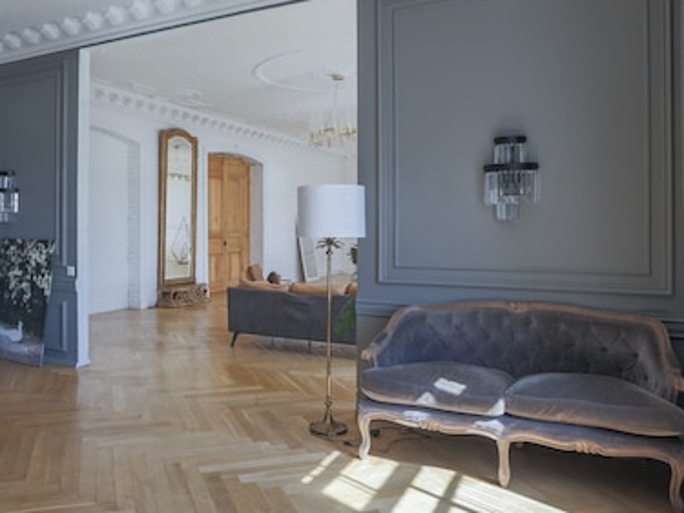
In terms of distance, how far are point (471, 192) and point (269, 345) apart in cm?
323

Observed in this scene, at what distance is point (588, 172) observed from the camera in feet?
11.7

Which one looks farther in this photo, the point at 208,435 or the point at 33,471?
the point at 208,435

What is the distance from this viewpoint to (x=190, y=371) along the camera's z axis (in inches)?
205

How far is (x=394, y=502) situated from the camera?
294 centimetres

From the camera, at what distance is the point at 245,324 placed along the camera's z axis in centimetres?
628

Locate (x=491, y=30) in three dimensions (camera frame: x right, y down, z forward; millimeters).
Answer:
(889, -1363, 3724)

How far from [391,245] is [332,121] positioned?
6665 millimetres

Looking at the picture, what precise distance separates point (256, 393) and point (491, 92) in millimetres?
2675

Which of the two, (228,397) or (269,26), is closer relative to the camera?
(228,397)

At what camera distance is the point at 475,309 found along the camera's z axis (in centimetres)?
370

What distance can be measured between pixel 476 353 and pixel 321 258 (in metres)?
9.73

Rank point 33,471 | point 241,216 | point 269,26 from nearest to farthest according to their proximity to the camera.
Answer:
point 33,471
point 269,26
point 241,216

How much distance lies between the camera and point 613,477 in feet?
10.9

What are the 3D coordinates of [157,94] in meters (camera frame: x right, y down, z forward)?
(-2.45, -2.16, 7.82)

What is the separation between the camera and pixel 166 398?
4.42m

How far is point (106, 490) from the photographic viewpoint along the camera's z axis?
115 inches

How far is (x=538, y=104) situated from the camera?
12.0 ft

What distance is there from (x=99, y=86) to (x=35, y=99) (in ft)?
6.45

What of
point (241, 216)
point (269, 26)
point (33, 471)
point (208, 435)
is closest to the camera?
point (33, 471)

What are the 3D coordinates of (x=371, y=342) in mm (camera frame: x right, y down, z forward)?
(173, 540, 4021)

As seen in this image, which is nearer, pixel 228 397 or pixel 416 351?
pixel 416 351

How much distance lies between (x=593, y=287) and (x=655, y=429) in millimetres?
883
